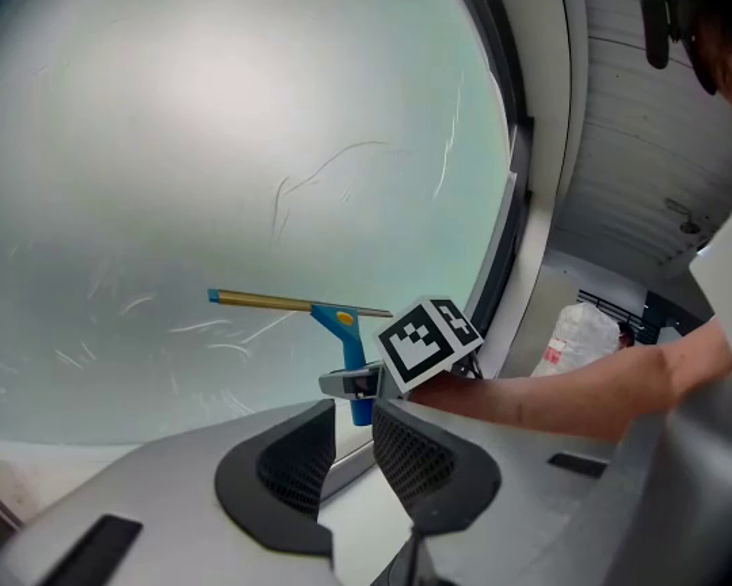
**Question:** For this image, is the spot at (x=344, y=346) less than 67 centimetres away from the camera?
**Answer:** yes

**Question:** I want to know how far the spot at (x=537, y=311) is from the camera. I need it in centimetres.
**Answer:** 159.4

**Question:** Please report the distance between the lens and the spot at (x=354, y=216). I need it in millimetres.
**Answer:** 290

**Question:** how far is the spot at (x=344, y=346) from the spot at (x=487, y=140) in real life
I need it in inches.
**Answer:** 34.3

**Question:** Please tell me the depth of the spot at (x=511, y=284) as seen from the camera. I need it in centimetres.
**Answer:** 175.0

